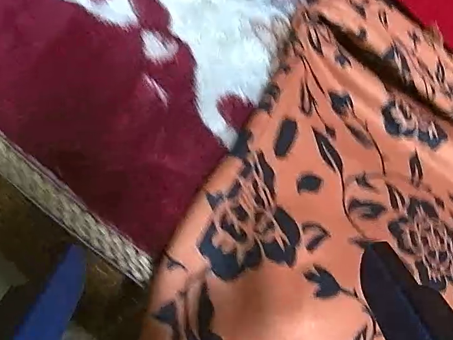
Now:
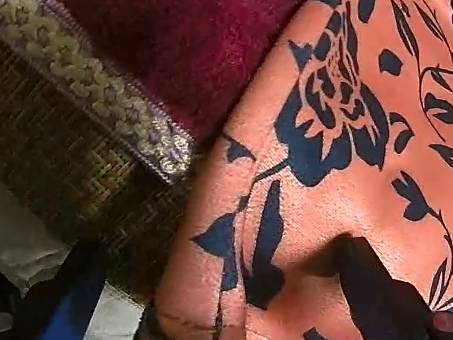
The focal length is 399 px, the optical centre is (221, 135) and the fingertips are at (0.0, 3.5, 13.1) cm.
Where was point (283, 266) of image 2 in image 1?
[221, 334]
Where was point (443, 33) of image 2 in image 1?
[375, 141]
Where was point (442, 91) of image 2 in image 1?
[366, 194]
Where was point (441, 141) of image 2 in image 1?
[361, 235]
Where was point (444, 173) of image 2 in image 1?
[362, 260]
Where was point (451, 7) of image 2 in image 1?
[382, 117]
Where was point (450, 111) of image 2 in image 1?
[374, 208]
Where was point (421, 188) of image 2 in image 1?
[334, 276]
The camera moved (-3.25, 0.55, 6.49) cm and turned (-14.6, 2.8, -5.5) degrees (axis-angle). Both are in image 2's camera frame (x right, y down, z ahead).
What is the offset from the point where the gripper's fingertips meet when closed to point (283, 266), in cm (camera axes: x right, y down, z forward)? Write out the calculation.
Same point in image 1: (221, 334)
Lens distortion: large, but it mostly cancels out here
Corrected for the turn = (221, 334) rotated by (14.6, -2.8, 5.5) degrees = (189, 218)
Parallax in x = 189 - 283 = -94 px
Pixels from centre = 189 - 221 = -32 px
Depth = (focal length * move right - pixels from centre * move ahead) / parallax = (399 * (-3.25) - (-32) * 6.49) / (-94) = (-1296.75 - (-207.68)) / (-94) = -1089.07 / (-94) = 11.6 cm
Right of the camera ~ 1.9 cm
Down from the camera ~ 4.0 cm
From the fingertips = (right, down, depth) - fingertips = (1.9, 4.0, 11.6) - (0.0, 3.5, 13.1) = (1.9, 0.5, -1.5) cm
Between the fingers? yes
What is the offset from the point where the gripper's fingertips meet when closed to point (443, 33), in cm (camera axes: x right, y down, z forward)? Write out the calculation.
Same point in image 1: (375, 141)
Lens distortion: too large to triangulate
Depth ~ 20.3 cm
Right of the camera ~ 13.1 cm
Down from the camera ~ -6.0 cm
From the fingertips = (right, down, depth) - fingertips = (13.1, -6.0, 20.3) - (0.0, 3.5, 13.1) = (13.1, -9.5, 7.2) cm
Between the fingers? no
